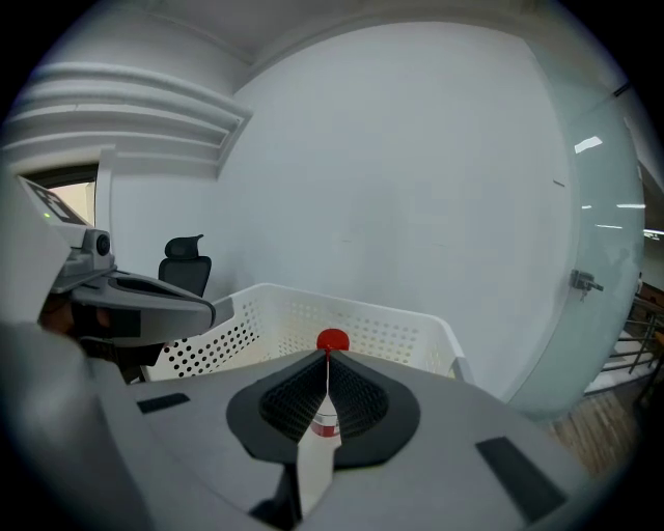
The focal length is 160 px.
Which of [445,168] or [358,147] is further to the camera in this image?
[358,147]

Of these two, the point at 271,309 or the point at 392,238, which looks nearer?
the point at 271,309

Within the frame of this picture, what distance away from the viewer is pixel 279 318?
335 millimetres

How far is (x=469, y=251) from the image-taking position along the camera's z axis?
52.4 cm

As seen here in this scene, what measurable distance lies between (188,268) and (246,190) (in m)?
0.671

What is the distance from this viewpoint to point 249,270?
1.168 m

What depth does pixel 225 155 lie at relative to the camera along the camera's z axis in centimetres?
104.7

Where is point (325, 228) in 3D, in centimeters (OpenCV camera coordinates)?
(-2.3, -21.8, 79.6)

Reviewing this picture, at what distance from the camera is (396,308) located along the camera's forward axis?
716 mm

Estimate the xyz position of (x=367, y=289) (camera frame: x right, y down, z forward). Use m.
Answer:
(0.189, 0.095, 0.765)

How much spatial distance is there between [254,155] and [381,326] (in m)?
1.277

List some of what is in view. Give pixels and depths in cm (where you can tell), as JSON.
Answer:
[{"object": "bottle", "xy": [332, 340]}, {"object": "basket", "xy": [394, 324], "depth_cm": 22.9}]

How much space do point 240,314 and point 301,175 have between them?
2.618 feet

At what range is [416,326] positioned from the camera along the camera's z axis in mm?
215

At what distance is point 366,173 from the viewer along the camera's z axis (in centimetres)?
64.1

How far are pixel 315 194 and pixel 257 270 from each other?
27.67 inches

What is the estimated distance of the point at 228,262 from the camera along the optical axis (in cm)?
130.1

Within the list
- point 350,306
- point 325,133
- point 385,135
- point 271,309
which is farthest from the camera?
point 325,133
